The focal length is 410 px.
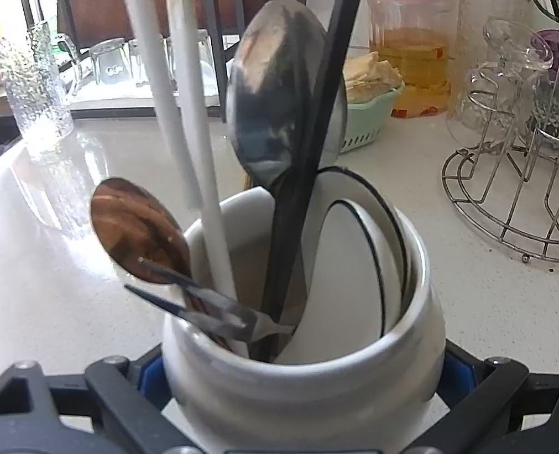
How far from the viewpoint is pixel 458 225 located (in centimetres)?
28.7

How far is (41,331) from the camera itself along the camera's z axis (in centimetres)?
24.1

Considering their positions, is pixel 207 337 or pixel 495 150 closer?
pixel 207 337

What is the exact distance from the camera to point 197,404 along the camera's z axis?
86mm

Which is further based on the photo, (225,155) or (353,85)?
(225,155)

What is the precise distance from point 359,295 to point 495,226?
23.9cm

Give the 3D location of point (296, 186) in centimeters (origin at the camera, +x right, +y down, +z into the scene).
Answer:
(0.4, -1.0, 9.5)

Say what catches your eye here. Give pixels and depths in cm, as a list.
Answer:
- white crock [298,381]: 7.6 cm
- bench [547,331]: 20.7 cm

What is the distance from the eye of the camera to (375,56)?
310mm

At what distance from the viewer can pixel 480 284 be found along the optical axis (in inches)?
9.56

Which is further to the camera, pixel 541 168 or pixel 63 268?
pixel 541 168

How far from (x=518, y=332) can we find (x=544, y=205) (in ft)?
0.465

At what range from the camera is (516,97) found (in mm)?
268

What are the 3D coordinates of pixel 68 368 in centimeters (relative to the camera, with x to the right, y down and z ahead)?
(-13.2, 8.7, 21.9)

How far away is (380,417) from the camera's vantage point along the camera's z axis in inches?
3.18

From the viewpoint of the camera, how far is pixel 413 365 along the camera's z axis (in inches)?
3.32

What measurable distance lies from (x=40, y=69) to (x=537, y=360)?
1.893 feet
